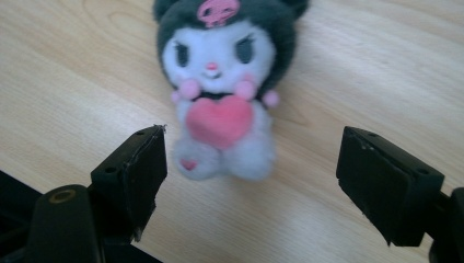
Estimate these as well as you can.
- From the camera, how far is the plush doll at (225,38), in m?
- 0.107 m.
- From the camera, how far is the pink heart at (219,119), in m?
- 0.106 m.
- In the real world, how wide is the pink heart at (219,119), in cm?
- 2.8 cm.
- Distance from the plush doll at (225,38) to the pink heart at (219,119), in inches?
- 1.4 in.
